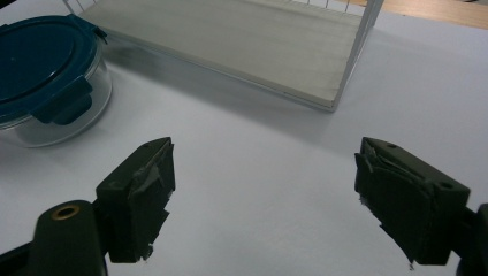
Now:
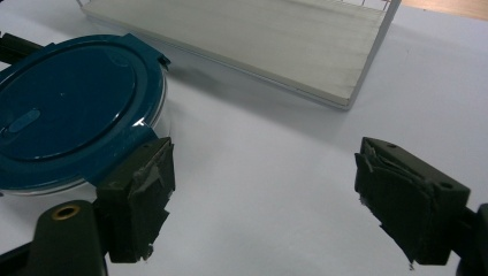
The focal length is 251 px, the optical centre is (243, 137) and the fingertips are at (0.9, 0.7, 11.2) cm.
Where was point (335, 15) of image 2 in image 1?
[320, 21]
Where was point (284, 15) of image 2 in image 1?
[271, 22]
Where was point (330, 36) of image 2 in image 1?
[315, 41]
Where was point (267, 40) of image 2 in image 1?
[254, 46]
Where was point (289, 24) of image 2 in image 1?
[276, 31]
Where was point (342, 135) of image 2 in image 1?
[328, 136]
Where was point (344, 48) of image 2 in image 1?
[329, 53]
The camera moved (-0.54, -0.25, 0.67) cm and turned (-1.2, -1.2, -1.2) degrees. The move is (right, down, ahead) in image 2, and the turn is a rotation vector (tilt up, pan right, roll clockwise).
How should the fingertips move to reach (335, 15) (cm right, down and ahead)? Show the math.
In image 1: (320, 21)
Lens distortion: small
Without the rotation = (320, 21) rotated by (1.2, 1.2, 1.2) degrees = (329, 15)
Shift in x = 329 - 335 = -6 px, too small to triangulate
Estimated depth: about 29.9 cm
Right of the camera: about 11.0 cm
Down from the camera: about -14.7 cm
From the fingertips = (right, down, depth) - fingertips = (11.0, -14.7, 29.9) - (0.9, 0.7, 11.2) = (10.1, -15.4, 18.7) cm
Would the fingertips close on that exact spot? no
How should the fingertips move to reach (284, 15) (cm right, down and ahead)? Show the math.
In image 1: (271, 22)
Lens distortion: small
Without the rotation = (271, 22) rotated by (1.2, 1.2, 1.2) degrees = (279, 16)
Shift in x = 279 - 284 = -5 px, too small to triangulate
Estimated depth: about 30.7 cm
Right of the camera: about 5.1 cm
Down from the camera: about -15.1 cm
From the fingertips = (right, down, depth) - fingertips = (5.1, -15.1, 30.7) - (0.9, 0.7, 11.2) = (4.2, -15.8, 19.5) cm
Would the fingertips close on that exact spot? no
